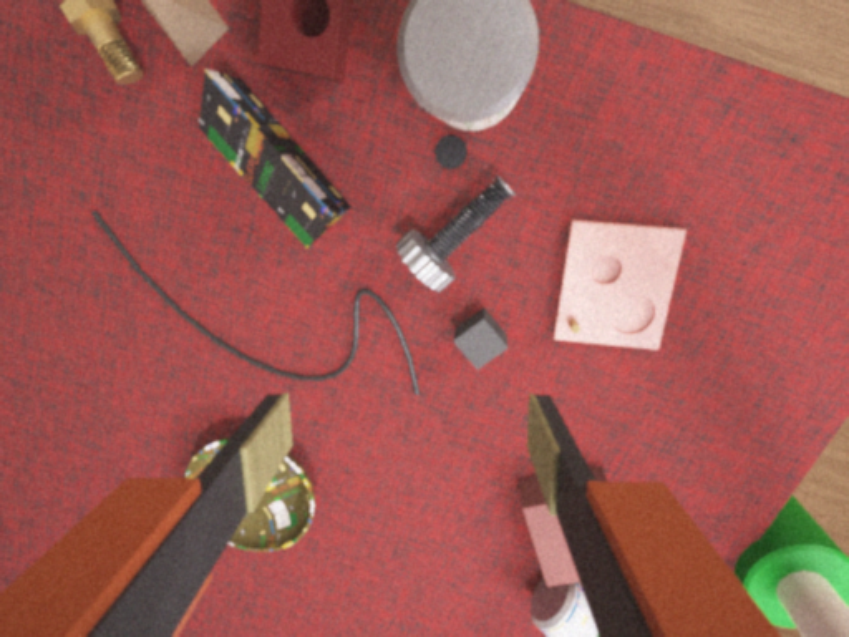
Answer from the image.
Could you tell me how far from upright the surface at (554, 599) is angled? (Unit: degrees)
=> 0
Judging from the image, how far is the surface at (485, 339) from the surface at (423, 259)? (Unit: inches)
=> 3.1
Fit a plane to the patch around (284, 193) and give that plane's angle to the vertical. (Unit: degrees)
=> 45
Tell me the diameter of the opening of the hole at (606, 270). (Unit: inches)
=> 0.9
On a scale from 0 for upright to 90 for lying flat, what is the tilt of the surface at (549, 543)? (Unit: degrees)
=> 90
